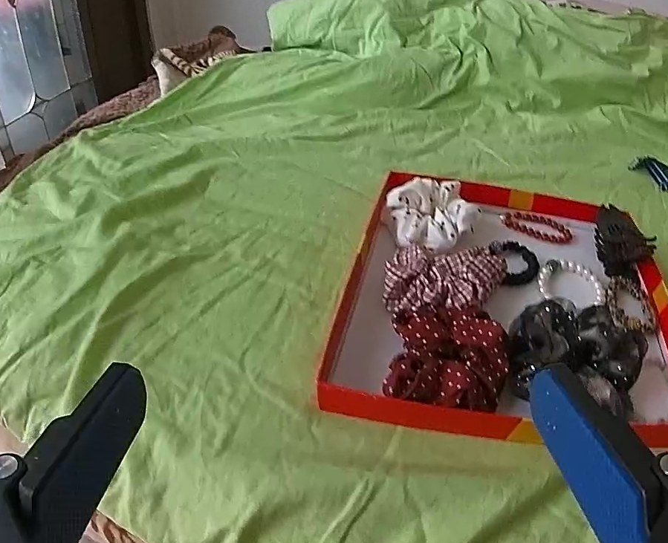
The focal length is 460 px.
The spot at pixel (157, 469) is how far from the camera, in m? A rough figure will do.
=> 0.24 meters
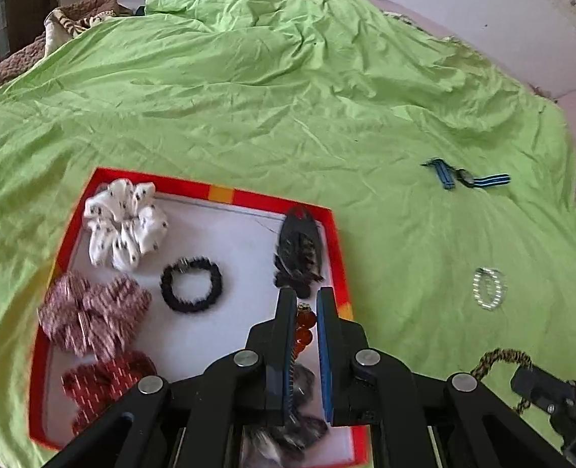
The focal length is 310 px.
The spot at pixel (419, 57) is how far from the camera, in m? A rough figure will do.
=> 0.50 meters
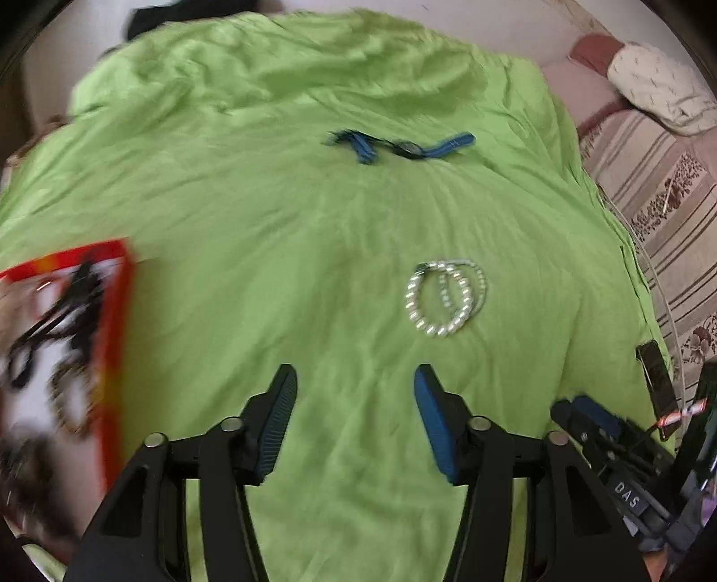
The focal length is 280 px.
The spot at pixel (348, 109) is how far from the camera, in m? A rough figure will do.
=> 0.35 meters
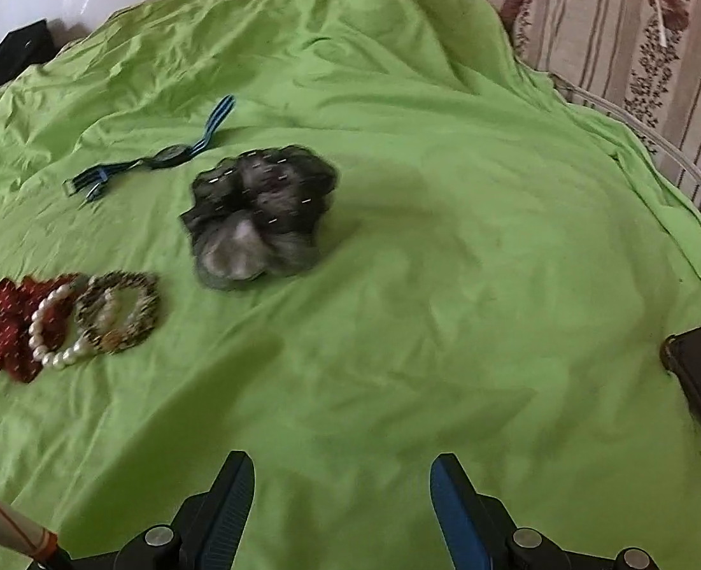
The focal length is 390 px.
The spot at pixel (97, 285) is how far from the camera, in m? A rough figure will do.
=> 0.21 meters
